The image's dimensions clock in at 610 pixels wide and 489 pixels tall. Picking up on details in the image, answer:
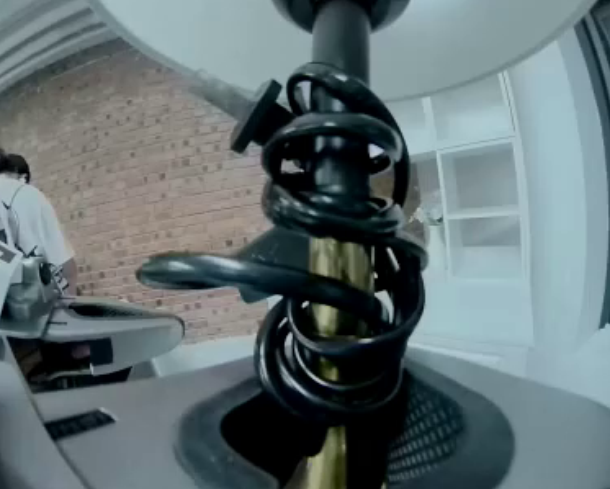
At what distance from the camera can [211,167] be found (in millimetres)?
1444

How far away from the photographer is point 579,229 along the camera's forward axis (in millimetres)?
506

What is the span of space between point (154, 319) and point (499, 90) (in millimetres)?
1211

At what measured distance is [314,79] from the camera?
77mm

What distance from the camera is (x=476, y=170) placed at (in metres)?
0.886

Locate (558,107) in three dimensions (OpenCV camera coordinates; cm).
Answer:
(82.6, -46.0, 48.6)

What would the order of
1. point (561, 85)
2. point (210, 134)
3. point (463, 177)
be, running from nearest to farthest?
1. point (561, 85)
2. point (463, 177)
3. point (210, 134)

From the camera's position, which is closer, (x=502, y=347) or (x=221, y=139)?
(x=502, y=347)

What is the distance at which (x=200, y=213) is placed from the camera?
147.7 centimetres

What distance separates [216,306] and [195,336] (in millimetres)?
264

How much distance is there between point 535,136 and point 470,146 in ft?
0.782

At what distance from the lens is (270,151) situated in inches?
3.32

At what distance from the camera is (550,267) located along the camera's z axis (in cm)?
61.9

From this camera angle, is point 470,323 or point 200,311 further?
point 200,311

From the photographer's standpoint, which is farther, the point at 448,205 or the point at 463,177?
the point at 463,177

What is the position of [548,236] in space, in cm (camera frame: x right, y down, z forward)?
(85.4, -1.6, 62.0)

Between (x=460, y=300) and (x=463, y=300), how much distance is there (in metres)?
0.012

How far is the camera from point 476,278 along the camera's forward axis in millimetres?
777

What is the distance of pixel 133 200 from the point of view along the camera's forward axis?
4.672ft

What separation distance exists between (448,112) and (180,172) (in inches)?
58.64

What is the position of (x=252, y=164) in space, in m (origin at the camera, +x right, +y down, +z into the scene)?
(-0.325, -0.479, 1.465)

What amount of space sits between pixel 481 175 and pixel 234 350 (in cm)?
163.8

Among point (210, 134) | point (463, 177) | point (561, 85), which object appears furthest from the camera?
point (210, 134)
